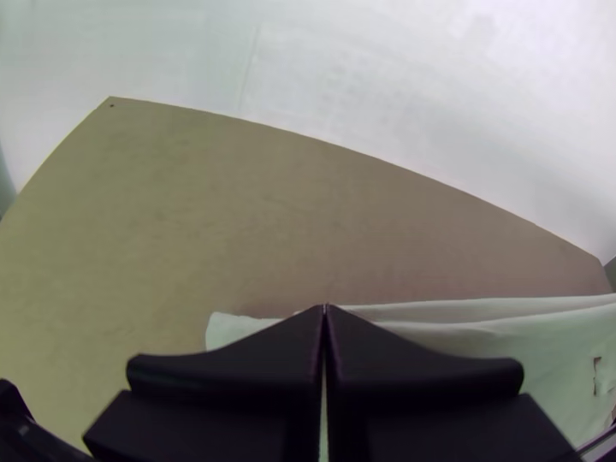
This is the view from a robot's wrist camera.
the spot at (115,368) camera depth: 158mm
real distance the spot at (115,368) to the spot at (543,112): 618mm
camera range to the spot at (315,105): 377mm
the spot at (303,50) camera range: 319mm
the spot at (308,39) range from camera: 308mm
the spot at (524,194) to the spot at (315,105) straight line: 432mm
camera-to-spot at (543,112) distance: 337mm
d(the spot at (308,39), the spot at (303,50)): 15mm
